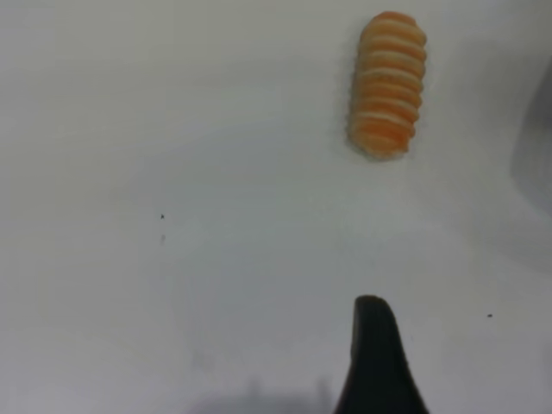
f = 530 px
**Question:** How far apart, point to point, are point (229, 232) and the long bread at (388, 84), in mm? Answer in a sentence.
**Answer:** The distance of point (229, 232) from the long bread at (388, 84) is about 195 millimeters.

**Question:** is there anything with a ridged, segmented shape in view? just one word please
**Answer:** yes

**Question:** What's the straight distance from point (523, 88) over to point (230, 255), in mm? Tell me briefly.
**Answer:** Straight-line distance, point (523, 88) to point (230, 255): 325 millimeters.

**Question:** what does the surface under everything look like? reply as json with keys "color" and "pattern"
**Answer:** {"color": "whitish grey", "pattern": "mostly plain with a few small dark specks"}

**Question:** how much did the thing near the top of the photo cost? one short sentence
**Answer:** i can't tell its price from a photo.

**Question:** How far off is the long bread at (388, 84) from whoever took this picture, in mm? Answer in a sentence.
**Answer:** In camera coordinates, the long bread at (388, 84) has a depth of 475 millimeters.

